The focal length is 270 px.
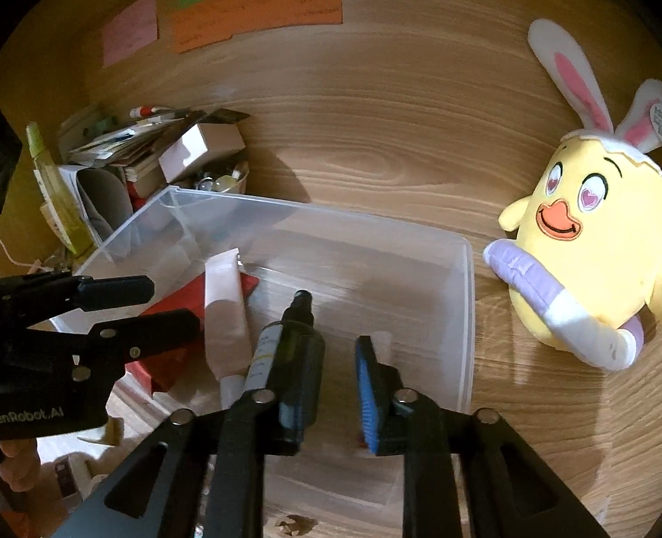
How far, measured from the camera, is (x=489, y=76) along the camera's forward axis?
162 millimetres

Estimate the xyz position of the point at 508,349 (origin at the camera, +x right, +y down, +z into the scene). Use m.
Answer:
(0.145, 0.064, 0.178)

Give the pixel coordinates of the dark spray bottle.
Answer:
(287, 337)

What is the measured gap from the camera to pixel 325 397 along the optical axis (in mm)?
161

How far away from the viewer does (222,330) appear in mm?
174

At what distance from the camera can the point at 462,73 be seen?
0.561ft

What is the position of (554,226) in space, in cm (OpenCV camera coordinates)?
(15.3, -3.1, 13.5)

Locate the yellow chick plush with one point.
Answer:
[596, 251]

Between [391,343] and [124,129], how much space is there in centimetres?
33.0

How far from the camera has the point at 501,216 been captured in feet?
0.783

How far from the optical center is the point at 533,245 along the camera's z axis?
0.153 metres

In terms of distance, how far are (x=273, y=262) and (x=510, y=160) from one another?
0.252 m

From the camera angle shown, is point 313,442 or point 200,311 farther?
point 200,311

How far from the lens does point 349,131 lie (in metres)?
0.247

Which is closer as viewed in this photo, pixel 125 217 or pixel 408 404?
pixel 408 404

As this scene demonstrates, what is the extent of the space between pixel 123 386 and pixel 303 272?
0.187 metres

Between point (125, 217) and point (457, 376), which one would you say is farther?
point (125, 217)

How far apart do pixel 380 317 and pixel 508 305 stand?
4.94 inches

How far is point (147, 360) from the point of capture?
5.51 inches
